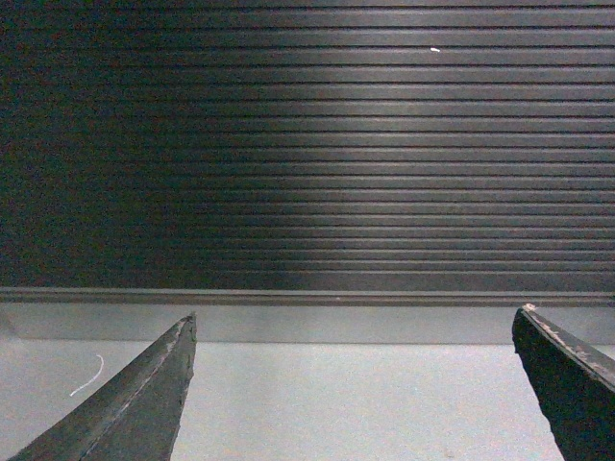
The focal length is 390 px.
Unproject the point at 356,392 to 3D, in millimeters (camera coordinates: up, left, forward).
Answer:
(-299, -81, 745)

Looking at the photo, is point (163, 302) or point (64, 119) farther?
point (163, 302)

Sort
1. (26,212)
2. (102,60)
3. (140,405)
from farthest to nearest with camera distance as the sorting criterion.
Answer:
(26,212), (102,60), (140,405)

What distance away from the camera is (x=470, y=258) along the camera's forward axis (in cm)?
67.2

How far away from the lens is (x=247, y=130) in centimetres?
56.9

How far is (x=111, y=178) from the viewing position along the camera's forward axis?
1.993 ft

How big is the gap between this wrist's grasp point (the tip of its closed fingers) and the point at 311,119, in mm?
500

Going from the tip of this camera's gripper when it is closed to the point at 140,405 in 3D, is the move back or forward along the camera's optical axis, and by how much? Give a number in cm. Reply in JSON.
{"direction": "back", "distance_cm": 2.7}

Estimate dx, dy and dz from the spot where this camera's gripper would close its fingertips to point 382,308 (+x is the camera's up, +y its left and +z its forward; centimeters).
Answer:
(-12.1, -13.1, 68.6)

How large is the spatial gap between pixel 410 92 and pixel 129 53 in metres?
0.390

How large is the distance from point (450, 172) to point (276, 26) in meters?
0.327

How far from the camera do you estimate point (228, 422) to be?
687 mm

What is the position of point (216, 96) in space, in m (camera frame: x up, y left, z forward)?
(0.202, 0.139, 0.547)

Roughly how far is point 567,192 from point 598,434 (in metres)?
0.648

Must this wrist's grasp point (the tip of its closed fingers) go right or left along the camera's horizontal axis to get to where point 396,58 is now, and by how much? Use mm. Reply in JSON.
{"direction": "right", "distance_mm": 102}

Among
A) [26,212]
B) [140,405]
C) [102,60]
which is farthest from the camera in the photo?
[26,212]

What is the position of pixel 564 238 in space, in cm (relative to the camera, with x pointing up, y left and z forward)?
(-0.1, -42.3, 64.7)

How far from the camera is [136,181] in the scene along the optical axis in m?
0.610

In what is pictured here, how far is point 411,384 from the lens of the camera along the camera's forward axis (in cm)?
75.8

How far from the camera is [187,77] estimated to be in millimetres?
535

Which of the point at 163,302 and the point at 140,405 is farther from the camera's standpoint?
the point at 163,302

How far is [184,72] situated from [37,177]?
0.300 meters

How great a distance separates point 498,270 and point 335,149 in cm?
36.4

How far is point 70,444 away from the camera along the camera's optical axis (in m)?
0.063

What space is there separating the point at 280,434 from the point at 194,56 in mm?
618

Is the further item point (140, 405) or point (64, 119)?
point (64, 119)

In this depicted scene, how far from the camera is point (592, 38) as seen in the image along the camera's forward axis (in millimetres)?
502
